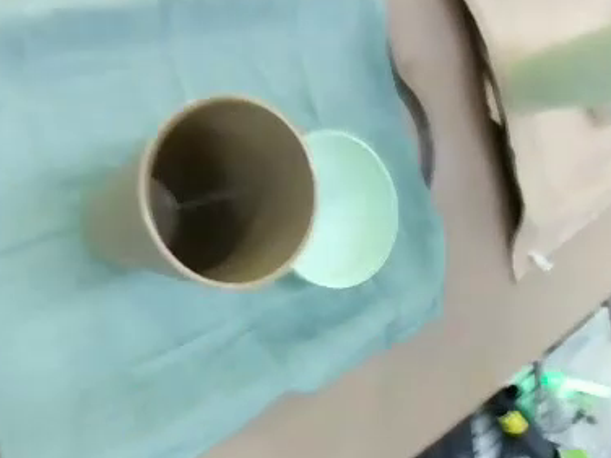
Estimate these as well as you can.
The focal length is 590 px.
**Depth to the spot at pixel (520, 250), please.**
About 64 centimetres from the camera.

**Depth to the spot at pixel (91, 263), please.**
About 37 centimetres from the camera.

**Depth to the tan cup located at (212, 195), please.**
About 39 centimetres from the camera.

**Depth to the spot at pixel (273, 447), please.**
About 45 centimetres from the camera.

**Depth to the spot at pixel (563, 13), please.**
About 72 centimetres from the camera.

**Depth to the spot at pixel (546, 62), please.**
About 59 centimetres from the camera.

